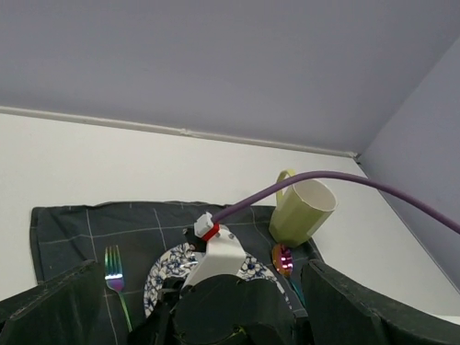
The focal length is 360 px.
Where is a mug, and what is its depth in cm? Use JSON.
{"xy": [307, 202], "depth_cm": 55.6}
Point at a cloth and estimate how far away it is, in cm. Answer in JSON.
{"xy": [72, 235], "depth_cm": 47.8}
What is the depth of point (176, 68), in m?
0.67
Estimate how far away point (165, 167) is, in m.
0.66
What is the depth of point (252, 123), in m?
0.83
